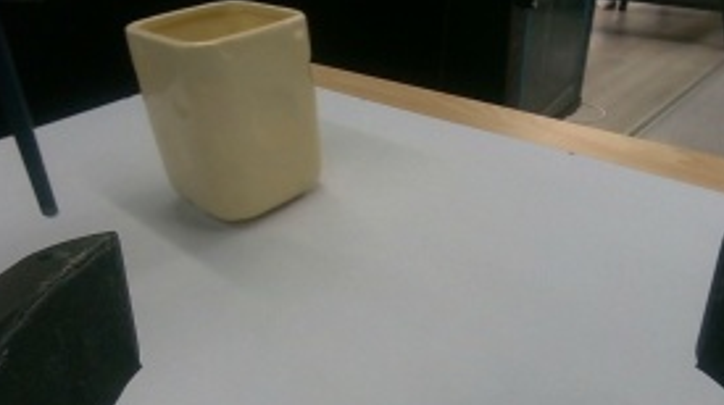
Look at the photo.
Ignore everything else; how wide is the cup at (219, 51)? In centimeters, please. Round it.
approx. 10cm
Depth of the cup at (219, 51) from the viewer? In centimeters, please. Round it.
approx. 29cm
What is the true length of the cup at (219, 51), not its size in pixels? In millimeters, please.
approx. 137mm
